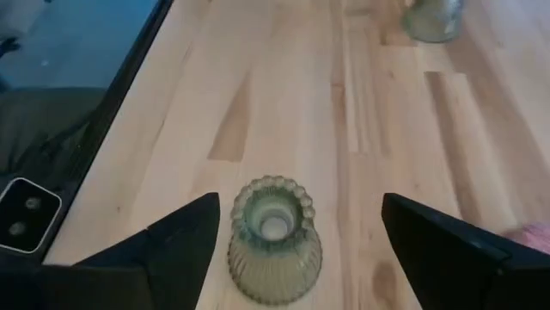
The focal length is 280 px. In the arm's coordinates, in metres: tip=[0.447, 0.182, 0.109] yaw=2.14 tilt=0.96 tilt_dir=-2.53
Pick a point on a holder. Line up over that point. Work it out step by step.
Holder: pixel (274, 237)
Spot straight below the gripper: (304, 224)
Gap right in the image ~ -0.013 m
Gap up in the image ~ -0.006 m
Image right, in the arm's axes = (cos(yaw), sin(yaw)) = (cos(2.14), sin(2.14)) = (-0.539, 0.842)
Image up, in the arm's axes = (-sin(yaw), cos(yaw)) = (-0.842, -0.539)
Move = gap right * image right + gap up * image up = -0.013 * (-0.539, 0.842) + (-0.006) * (-0.842, -0.539) = (0.012, -0.008) m
Target = tip + move = (0.447, 0.182) + (0.012, -0.008) = (0.459, 0.174) m
Distance to move = sqrt(0.012**2 + (-0.008)**2) = 0.014 m
Lined up already (within 0.02 m)? 0.014 < 0.02, so yes
